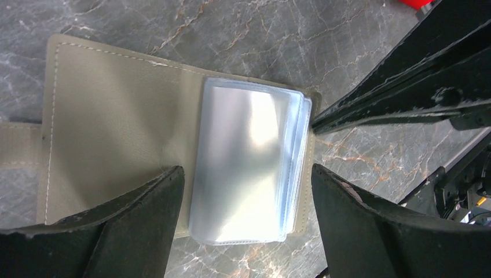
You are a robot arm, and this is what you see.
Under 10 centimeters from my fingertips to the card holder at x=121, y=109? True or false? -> true
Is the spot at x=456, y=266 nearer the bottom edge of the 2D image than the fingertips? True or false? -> true
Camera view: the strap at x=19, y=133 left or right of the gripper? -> left
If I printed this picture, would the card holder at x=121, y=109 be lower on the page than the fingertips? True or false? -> false
